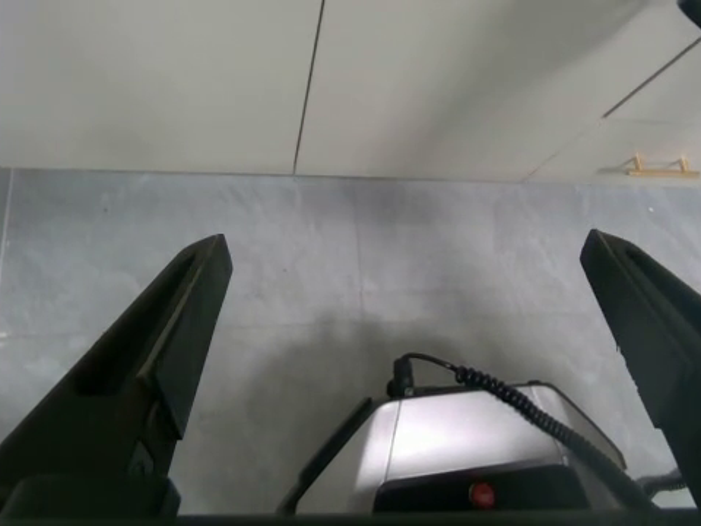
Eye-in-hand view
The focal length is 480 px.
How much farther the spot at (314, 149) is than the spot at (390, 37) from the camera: twenty-one centimetres.
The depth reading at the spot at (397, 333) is eighty centimetres.
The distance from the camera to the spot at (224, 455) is seventy centimetres.
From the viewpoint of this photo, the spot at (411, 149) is sixty-nine centimetres away.
